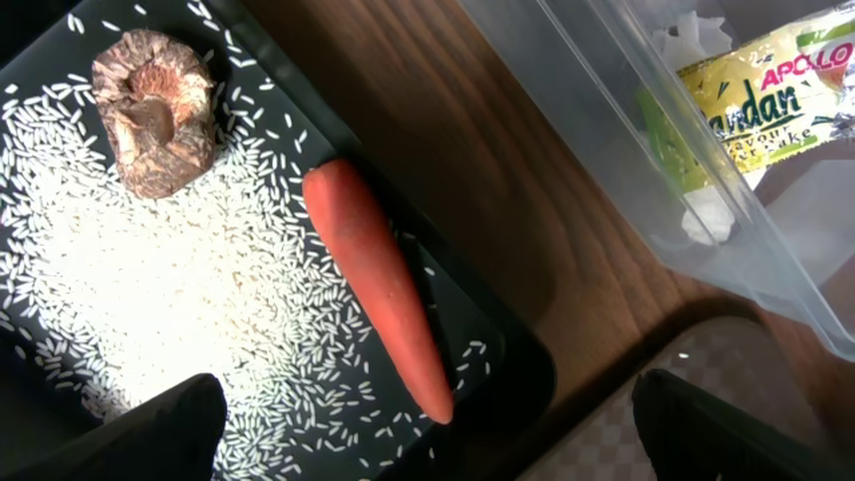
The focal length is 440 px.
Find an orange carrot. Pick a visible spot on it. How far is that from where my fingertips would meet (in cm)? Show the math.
Where the fingertips would meet: at (426, 394), depth ≈ 9.5 cm
Orange carrot: at (345, 214), depth ≈ 18.2 cm
Forward = object depth - fingertip depth = 18.2 - 9.5 = 8.7 cm
Right of the fingertips ≈ -3.5 cm
Down from the fingertips ≈ -4.5 cm
Straight-line distance = √(forward² + right² + down²) = √(8.7² + (-3.5)² + (-4.5)²) = 10.4 cm
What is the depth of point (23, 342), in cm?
19.2
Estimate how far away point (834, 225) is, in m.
0.204
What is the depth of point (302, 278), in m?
0.207
